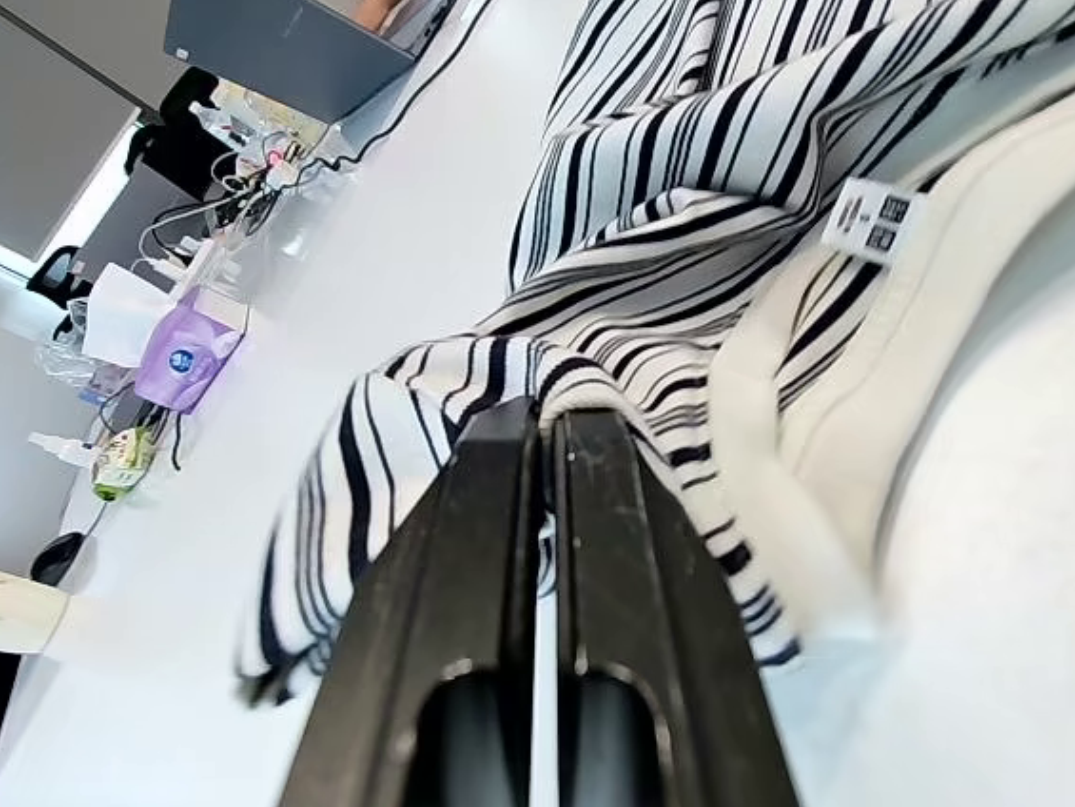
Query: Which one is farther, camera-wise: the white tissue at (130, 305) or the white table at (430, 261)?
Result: the white tissue
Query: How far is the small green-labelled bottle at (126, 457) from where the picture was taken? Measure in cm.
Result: 68.5 centimetres
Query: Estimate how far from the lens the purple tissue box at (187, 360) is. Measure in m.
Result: 0.650 metres
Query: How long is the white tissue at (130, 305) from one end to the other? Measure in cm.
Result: 10.8 centimetres
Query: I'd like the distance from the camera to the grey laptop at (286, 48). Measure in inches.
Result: 29.3 inches
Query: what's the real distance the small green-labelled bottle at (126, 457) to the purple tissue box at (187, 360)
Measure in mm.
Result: 153 millimetres
